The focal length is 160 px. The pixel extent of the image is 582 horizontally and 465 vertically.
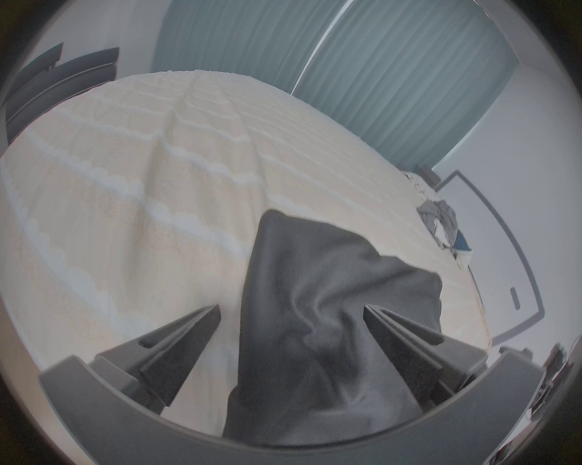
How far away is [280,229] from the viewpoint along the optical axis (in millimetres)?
132

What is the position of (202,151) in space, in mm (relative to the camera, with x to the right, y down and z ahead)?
(-98, -90, 149)

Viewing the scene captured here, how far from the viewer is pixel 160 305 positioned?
2.68 inches

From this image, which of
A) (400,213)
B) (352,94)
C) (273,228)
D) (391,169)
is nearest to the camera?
(273,228)

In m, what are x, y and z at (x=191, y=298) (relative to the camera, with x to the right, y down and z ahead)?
(-0.058, 0.039, 0.080)

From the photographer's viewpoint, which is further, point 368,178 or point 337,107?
point 337,107

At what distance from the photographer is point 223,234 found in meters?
0.11

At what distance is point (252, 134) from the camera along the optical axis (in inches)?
8.99

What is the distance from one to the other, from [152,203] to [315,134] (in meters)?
0.45

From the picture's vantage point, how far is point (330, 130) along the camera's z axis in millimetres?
584

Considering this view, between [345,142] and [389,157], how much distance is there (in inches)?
49.95

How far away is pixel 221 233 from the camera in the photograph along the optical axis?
0.11m

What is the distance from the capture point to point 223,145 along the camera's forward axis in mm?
173

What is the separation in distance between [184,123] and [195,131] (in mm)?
28

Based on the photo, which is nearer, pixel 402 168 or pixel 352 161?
pixel 352 161

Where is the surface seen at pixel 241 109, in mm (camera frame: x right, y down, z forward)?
(-108, -275, 286)

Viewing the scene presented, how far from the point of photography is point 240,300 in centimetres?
9.5

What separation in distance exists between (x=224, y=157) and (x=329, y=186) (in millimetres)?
165

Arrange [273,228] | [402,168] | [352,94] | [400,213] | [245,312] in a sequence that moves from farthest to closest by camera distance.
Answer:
[402,168]
[352,94]
[400,213]
[273,228]
[245,312]

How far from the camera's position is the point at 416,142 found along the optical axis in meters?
1.23

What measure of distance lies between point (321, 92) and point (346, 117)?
31.8cm

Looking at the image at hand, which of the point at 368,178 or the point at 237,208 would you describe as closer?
the point at 237,208

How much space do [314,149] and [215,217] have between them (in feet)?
0.94
